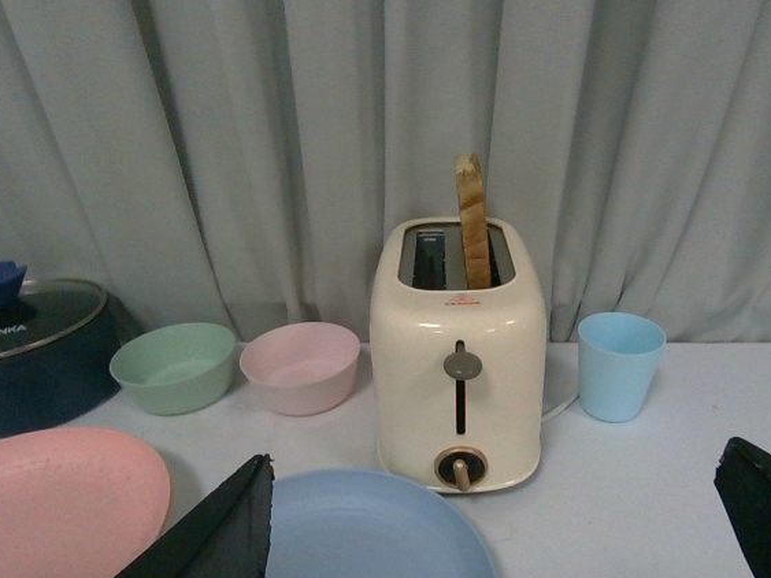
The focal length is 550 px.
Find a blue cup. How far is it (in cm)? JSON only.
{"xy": [621, 365], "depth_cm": 46.5}
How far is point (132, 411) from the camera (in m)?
0.541
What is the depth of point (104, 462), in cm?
45.5
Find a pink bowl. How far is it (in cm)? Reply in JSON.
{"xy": [301, 367], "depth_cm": 59.3}
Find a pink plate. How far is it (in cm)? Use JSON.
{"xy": [66, 521], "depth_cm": 41.6}
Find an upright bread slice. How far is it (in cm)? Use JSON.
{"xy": [473, 226], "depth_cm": 41.7}
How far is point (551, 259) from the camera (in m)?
0.543
